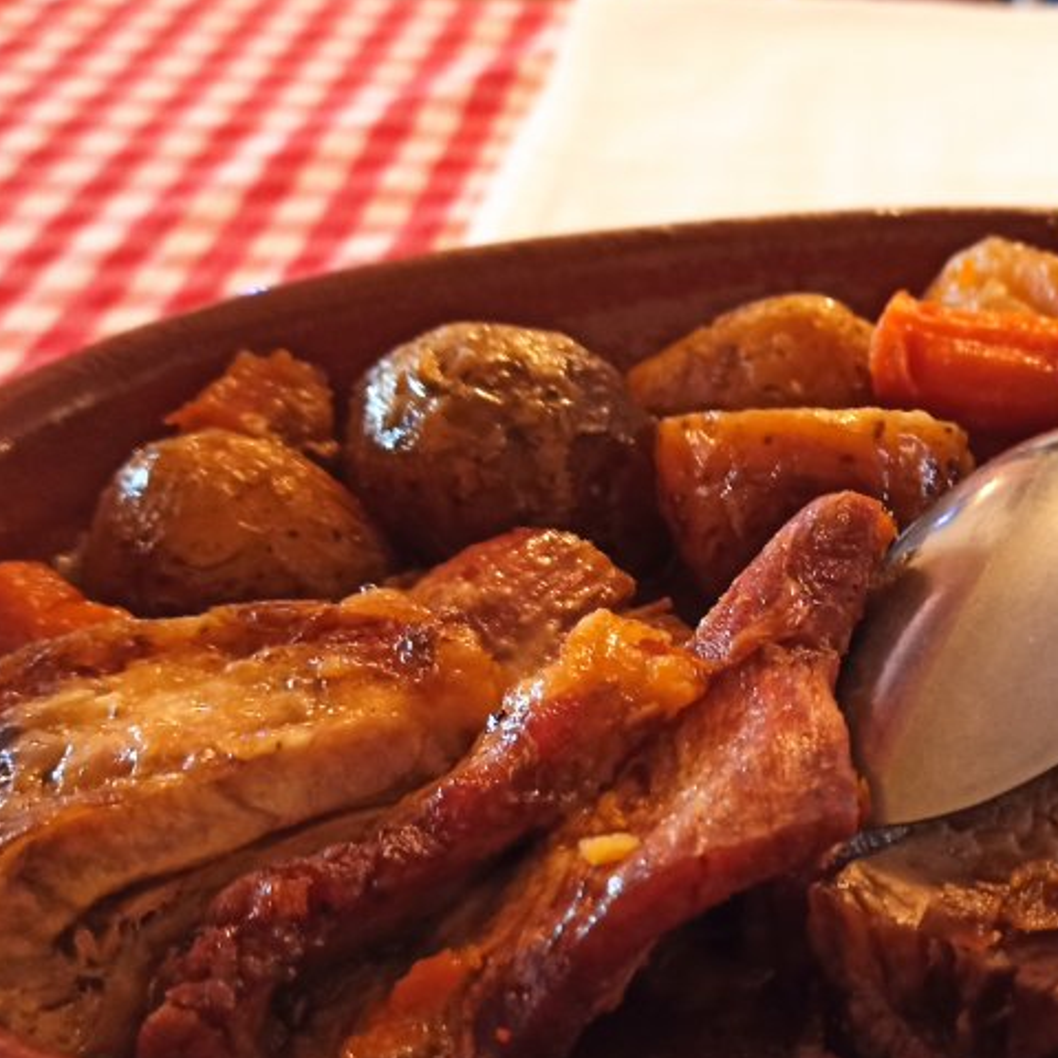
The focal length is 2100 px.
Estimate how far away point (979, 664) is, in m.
0.321
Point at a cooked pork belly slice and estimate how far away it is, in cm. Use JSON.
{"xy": [203, 768], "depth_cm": 29.2}
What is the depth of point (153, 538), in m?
0.352
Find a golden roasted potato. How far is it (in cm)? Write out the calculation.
Pixel: (503, 444)
Edges: (353, 415), (653, 472)
Apparent size = sqrt((653 - 353)^2 + (472 - 415)^2) = 305 px
Real size ≈ 5.3 cm
Distance = focal length * real size / apparent size = 2100 * 5.3 / 305 = 36.5 cm
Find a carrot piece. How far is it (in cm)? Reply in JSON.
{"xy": [1045, 369], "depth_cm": 38.5}
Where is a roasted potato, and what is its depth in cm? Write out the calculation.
Pixel: (223, 530)
Edges: (84, 534), (375, 532)
Apparent size = sqrt((375 - 84)^2 + (534 - 532)^2) = 291 px
Real size ≈ 4.9 cm
Distance = focal length * real size / apparent size = 2100 * 4.9 / 291 = 35.4 cm
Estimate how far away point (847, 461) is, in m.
0.358
